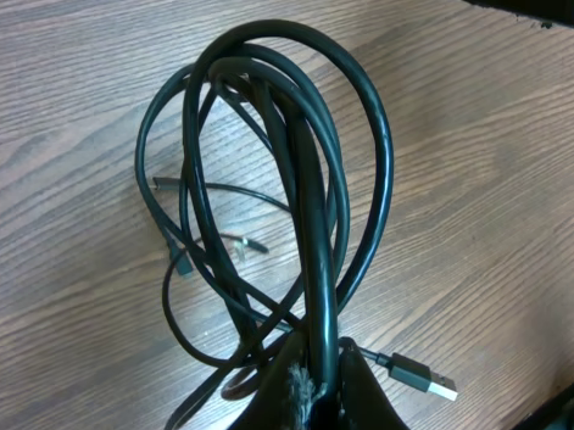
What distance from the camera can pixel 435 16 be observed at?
0.41m

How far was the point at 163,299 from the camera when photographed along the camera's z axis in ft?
1.15

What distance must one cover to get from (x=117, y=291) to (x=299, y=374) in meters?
0.31

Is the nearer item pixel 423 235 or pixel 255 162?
pixel 255 162

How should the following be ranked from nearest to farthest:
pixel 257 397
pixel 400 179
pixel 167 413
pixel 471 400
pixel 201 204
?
pixel 257 397 → pixel 201 204 → pixel 167 413 → pixel 400 179 → pixel 471 400

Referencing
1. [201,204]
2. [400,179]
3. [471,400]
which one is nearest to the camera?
[201,204]

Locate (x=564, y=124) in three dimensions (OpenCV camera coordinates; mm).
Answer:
(351, -114, 462)

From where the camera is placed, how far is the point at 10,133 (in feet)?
1.06

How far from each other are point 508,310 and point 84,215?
1.495ft

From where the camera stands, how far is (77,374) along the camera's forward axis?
338 millimetres

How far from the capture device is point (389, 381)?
16.12 inches

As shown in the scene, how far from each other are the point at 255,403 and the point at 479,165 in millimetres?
440

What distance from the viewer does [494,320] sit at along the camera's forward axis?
44.2 cm

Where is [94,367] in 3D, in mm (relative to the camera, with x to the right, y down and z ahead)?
(-156, 125, 341)

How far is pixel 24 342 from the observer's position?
12.93 inches

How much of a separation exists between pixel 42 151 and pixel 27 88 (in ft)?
0.16

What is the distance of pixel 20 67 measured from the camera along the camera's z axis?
0.32 meters

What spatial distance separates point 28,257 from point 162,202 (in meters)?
0.11

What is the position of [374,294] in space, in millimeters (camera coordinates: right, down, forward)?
(91, 82, 403)

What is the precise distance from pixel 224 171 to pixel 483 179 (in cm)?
28.8

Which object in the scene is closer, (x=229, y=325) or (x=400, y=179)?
(x=229, y=325)

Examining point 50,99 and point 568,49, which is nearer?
point 50,99

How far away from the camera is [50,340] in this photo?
1.091 feet
